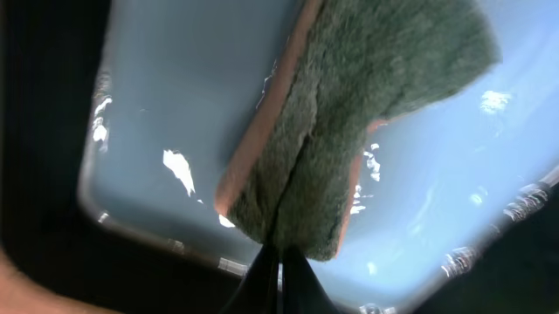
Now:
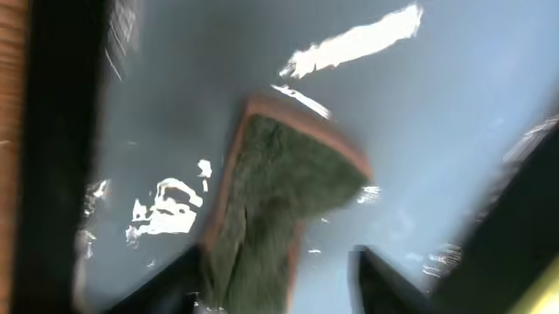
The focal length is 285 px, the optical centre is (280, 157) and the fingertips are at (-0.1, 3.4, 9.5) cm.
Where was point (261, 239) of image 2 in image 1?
[336, 134]
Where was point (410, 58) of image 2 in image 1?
out of view
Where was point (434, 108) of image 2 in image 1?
out of view
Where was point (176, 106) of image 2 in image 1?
out of view
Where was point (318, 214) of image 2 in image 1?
[411, 110]
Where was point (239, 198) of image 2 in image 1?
[311, 74]
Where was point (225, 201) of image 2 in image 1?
[288, 83]
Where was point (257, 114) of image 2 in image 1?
out of view
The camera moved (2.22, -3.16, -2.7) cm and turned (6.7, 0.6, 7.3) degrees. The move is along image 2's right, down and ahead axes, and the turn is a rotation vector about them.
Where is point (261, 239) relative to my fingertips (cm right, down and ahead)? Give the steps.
In image 1: (336, 134)
Lens distortion: small
Corrected for the turn = (336, 134) rotated by (-6.7, -0.6, -7.3) degrees = (331, 161)
Parallax in y = 161 - 239 = -78 px
Pixels from centre = 161 - 157 = 4 px
Depth = (focal length * move down - pixels from centre * move ahead) / parallax = (285 * (-3.16) - 4 * (-2.7)) / (-78) = (-900.6 - (-10.8)) / (-78) = -889.8 / (-78) = 11.4 cm
Right of the camera = (x - centre x) * depth / focal length = (261 - 280) * 11.4 / 285 = -0.8 cm
Down from the camera = (y - centre y) * depth / focal length = (239 - 157) * 11.4 / 285 = 3.3 cm
From the fingertips = (right, down, depth) - fingertips = (-0.8, 3.3, 11.4) - (-0.1, 3.4, 9.5) = (-0.7, -0.1, 1.9) cm
Would the fingertips close on that exact spot? no
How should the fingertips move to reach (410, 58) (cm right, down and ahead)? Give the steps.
In image 1: out of view, so can't triangulate
Depth ≈ 10.5 cm
Right of the camera = (x - centre x) * depth / focal length = (410 - 280) * 10.5 / 285 = 4.8 cm
Down from the camera = (y - centre y) * depth / focal length = (58 - 157) * 10.5 / 285 = -3.6 cm
From the fingertips = (right, down, depth) - fingertips = (4.8, -3.6, 10.5) - (-0.1, 3.4, 9.5) = (4.9, -7.0, 1.0) cm
Would the fingertips close on that exact spot? no
